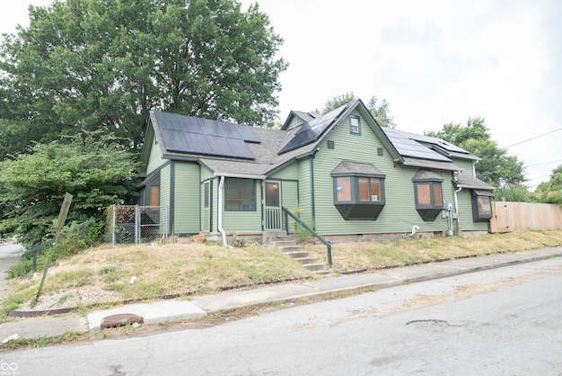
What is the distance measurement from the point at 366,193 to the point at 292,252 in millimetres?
4843

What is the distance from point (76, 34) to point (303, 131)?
17.3 meters

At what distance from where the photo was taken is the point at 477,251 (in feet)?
48.3

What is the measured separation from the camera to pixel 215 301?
294 inches

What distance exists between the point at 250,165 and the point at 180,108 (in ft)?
43.5

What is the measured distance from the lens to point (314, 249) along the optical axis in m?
12.5

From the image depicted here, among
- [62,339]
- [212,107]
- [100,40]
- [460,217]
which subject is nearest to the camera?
[62,339]

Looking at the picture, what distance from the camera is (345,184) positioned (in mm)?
14514

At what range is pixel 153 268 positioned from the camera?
8.99 metres

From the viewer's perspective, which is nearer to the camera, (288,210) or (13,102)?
(288,210)

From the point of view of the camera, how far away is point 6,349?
16.7 feet

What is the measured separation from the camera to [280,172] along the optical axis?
14.6 metres

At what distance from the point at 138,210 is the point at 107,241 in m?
1.93

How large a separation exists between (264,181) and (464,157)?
1603 centimetres

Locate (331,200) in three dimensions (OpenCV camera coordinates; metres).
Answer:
(2.15, 0.51, 14.58)

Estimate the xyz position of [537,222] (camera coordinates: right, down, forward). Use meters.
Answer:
(16.54, 2.23, 22.28)

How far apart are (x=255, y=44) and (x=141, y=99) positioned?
9.87 metres

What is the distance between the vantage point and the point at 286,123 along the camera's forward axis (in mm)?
22308

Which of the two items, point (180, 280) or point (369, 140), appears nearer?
point (180, 280)

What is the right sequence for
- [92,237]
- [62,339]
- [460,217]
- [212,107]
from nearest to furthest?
[62,339] → [92,237] → [460,217] → [212,107]

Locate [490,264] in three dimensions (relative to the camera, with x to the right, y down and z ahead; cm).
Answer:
(728, 267, 1199)

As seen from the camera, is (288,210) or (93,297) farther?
(288,210)

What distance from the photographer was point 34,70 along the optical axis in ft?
70.8
